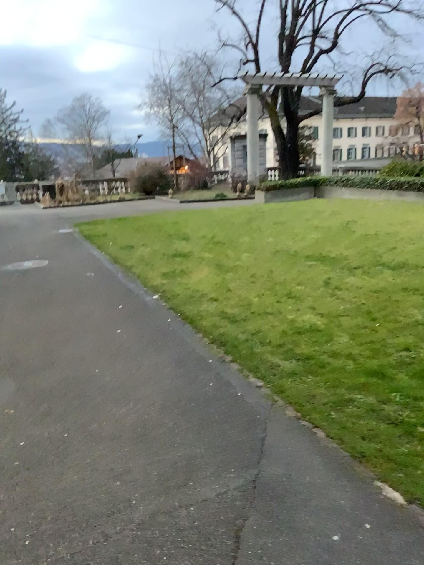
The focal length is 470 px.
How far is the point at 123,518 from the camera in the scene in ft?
6.68

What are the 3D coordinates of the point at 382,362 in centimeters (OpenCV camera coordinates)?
(123, 62, 338)

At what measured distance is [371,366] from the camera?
3328 millimetres

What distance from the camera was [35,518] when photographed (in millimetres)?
2072

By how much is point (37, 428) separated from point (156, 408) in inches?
28.3

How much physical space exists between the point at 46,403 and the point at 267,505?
1.70 m

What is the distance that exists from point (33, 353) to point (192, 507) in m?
2.45

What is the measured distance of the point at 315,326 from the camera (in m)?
4.10

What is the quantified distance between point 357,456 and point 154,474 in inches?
40.3

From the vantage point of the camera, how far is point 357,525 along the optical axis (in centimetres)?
194

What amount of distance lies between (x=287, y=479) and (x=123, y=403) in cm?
125

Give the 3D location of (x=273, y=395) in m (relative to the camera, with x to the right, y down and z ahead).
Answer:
(0.41, 0.78, 3.07)

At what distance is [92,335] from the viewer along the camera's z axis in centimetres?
438

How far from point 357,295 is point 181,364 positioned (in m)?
2.12

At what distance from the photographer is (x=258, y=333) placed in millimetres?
4121

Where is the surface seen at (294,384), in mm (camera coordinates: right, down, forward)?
(562, 733, 3197)

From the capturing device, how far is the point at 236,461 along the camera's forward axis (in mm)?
2400

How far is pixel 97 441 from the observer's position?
264 centimetres
